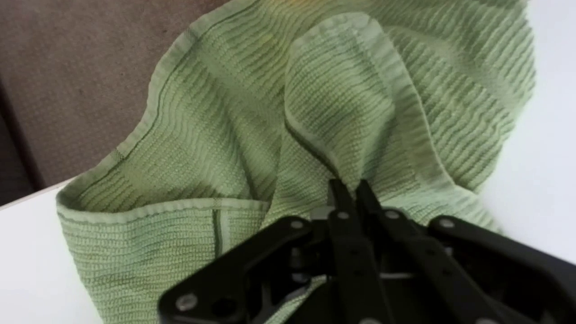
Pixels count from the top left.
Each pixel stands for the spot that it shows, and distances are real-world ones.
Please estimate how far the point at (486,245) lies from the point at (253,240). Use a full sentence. Measured point to point, the point at (486,245) and the point at (253,240) are 76 mm apart.
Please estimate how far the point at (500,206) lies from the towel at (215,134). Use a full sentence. Measured point to point, the point at (500,206) and the towel at (215,134) are 166 mm apart.
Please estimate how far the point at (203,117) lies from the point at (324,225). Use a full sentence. Measured point to point, the point at (203,117) and the point at (324,225) are 92 mm apart.
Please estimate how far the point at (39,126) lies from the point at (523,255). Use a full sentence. Measured point to point, the point at (39,126) and the point at (523,255) are 1309 mm apart.
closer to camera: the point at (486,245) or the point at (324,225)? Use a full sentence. Comparing how far the point at (486,245) and the point at (324,225) are from the camera, the nearer is the point at (486,245).
